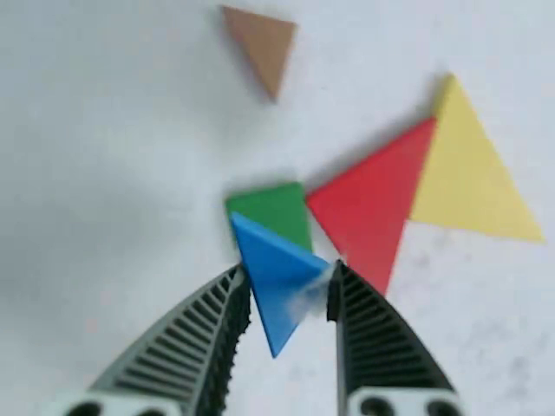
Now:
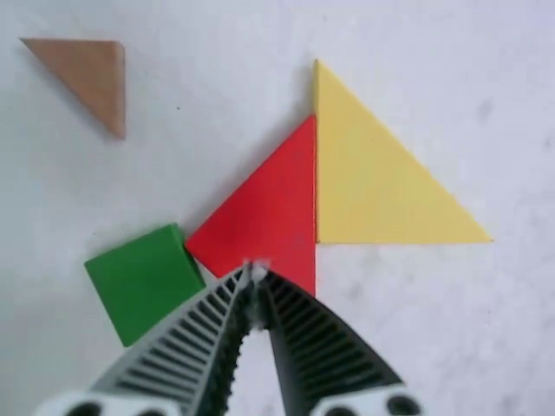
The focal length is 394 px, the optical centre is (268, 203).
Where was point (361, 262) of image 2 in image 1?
[435, 240]
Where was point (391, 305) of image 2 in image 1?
[448, 277]
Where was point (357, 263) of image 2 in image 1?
[432, 241]
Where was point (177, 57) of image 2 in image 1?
[334, 45]
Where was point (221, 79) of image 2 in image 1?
[365, 71]
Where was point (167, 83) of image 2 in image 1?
[321, 65]
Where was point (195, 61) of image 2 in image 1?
[348, 51]
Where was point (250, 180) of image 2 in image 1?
[372, 160]
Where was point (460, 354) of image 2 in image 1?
[488, 324]
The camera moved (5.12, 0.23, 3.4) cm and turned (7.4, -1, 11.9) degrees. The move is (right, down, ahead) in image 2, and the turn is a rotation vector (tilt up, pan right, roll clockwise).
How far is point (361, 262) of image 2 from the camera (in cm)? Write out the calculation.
Same point in image 1: (435, 240)
Lens distortion: small
With the camera's turn undone = (435, 240) rotated by (-7.4, 1, -11.9) degrees = (455, 255)
Shift in x = 455 − 361 = 94 px
Pixels from centre = 455 − 268 = 187 px
Depth = (focal length × move right − pixels from centre × move ahead) ÷ shift = (394 × 5.12 − 187 × 3.4) ÷ 94 = (2017.28 − 635.8) ÷ 94 = 1381.48 ÷ 94 = 14.7 cm
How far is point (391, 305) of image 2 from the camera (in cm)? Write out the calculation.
Same point in image 1: (448, 277)
Lens distortion: small
With the camera's turn undone = (448, 277) rotated by (-7.4, 1, -11.9) degrees = (479, 290)
Shift in x = 479 − 391 = 88 px
Pixels from centre = 479 − 268 = 211 px
Depth = (focal length × move right − pixels from centre × move ahead) ÷ shift = (394 × 5.12 − 211 × 3.4) ÷ 88 = (2017.28 − 717.4) ÷ 88 = 1299.88 ÷ 88 = 14.8 cm
